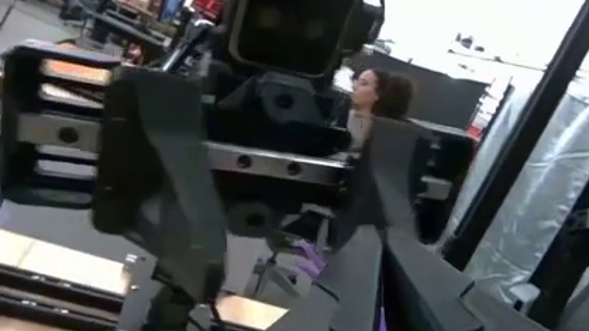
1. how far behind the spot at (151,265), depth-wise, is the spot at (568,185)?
147.5 cm
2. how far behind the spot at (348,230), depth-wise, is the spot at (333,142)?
3.5 cm
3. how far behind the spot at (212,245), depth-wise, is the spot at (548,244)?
209.9 cm
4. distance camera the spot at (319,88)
20.9 cm
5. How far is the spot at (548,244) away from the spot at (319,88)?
242.9 cm
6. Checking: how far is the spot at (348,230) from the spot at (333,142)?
4.9 cm
